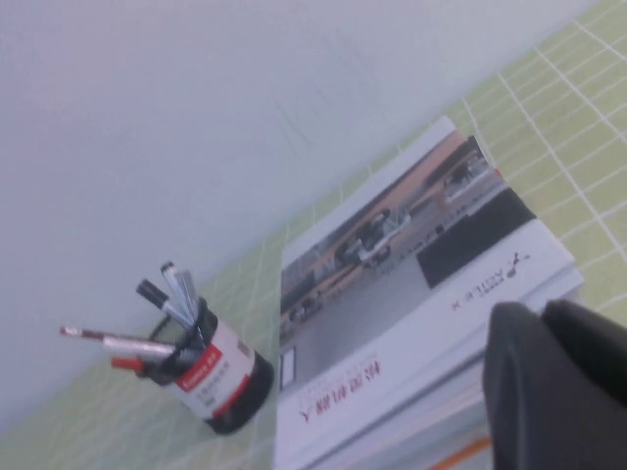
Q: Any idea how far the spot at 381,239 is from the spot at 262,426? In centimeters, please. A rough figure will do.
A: 20 cm
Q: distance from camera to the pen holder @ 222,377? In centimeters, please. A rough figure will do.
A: 54 cm
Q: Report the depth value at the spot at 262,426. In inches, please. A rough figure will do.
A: 21 in
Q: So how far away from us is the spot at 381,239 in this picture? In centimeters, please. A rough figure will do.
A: 48 cm
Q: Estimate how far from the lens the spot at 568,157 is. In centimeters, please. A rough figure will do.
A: 50 cm
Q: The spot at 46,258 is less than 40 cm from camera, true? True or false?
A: false
